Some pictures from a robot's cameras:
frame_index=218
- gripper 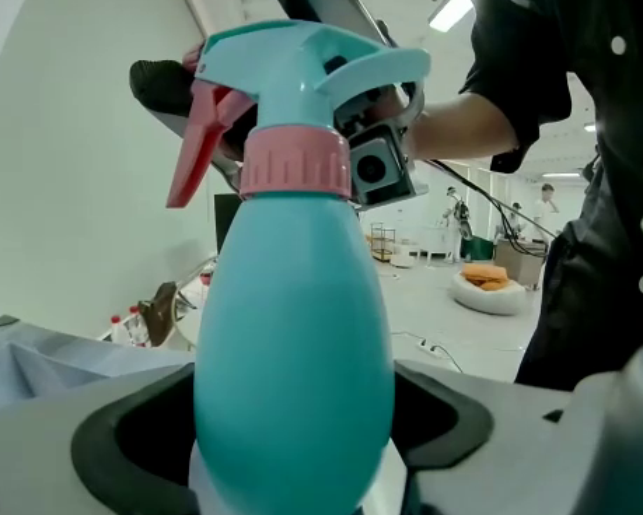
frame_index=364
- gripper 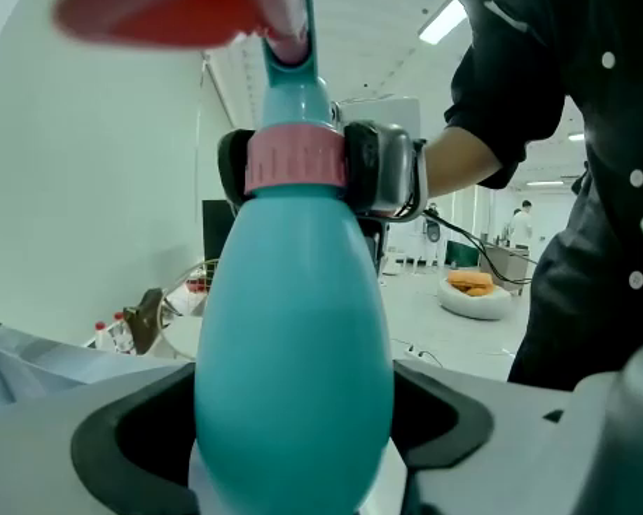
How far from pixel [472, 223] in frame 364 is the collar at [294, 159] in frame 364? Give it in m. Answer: 6.663
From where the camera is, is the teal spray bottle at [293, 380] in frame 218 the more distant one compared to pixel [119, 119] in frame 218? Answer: No
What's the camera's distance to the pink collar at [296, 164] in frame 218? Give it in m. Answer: 0.068
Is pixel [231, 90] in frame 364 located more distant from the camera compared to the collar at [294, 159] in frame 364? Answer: Yes
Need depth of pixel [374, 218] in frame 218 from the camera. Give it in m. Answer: 4.773
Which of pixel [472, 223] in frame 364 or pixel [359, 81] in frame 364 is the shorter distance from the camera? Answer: pixel [359, 81] in frame 364
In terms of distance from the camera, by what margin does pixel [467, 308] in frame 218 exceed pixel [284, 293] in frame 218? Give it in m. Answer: 2.276
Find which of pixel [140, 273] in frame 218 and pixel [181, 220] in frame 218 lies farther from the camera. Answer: pixel [181, 220] in frame 218
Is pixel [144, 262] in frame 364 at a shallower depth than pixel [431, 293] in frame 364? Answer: Yes
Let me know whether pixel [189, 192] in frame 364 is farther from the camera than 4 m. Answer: No
